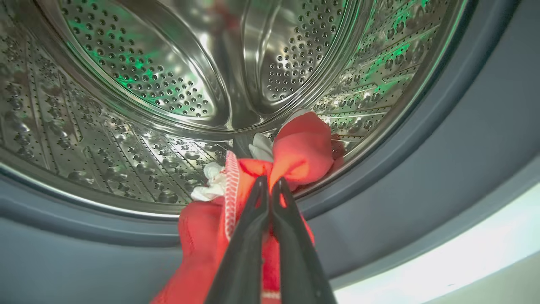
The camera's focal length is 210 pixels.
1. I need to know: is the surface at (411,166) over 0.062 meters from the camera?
yep
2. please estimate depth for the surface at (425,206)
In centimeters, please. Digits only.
11.3
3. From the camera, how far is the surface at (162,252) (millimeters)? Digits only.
176
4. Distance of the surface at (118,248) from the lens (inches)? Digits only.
6.5
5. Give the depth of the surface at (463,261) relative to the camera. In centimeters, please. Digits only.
13.5
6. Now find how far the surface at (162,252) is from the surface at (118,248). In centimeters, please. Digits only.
3.5
